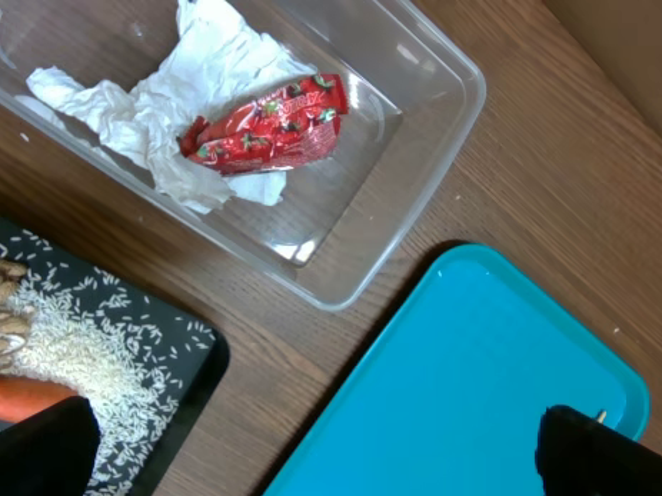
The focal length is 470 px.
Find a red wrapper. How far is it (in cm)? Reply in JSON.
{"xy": [278, 133], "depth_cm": 30.8}
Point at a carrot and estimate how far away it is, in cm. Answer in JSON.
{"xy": [7, 399], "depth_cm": 32.0}
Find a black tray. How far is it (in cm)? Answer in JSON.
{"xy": [198, 366], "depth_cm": 36.8}
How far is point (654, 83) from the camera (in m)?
0.41
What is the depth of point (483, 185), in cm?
41.5
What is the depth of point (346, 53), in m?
0.36
